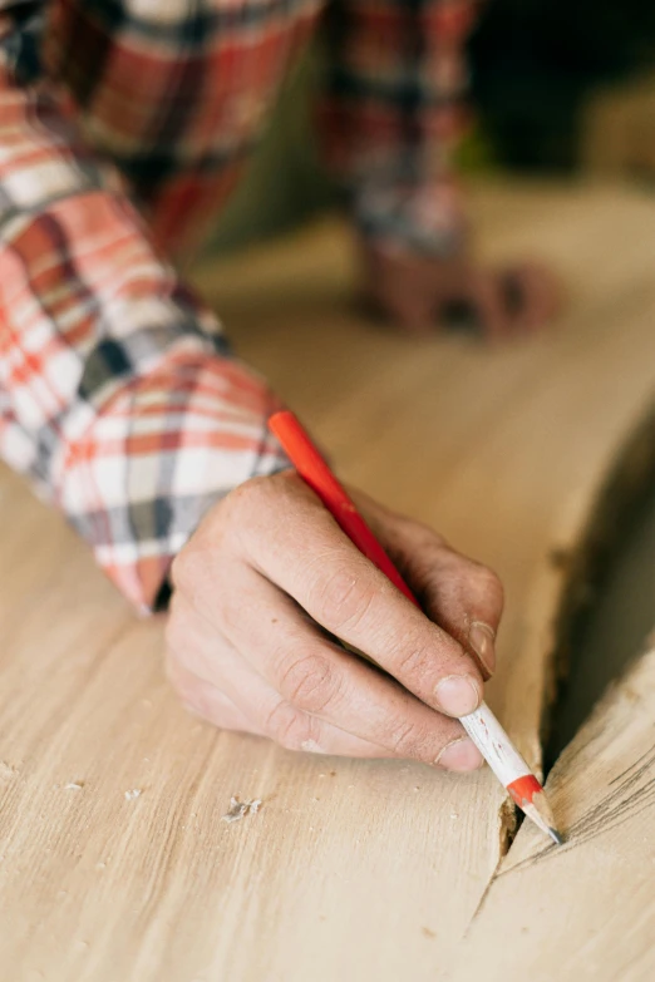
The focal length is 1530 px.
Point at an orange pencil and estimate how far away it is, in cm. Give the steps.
Pixel: (382, 561)
Opposite edges: (280, 414), (559, 843)
Span in pixels = sqrt((559 - 280)^2 + (843 - 414)^2) = 512 px
True span: about 15.5 cm
Distance = focal length * true span / span in pixels = 1530 * 15.5 / 512 = 46.3 cm
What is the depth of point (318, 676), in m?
0.44
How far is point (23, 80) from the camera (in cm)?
54.7
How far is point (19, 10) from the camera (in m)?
0.55
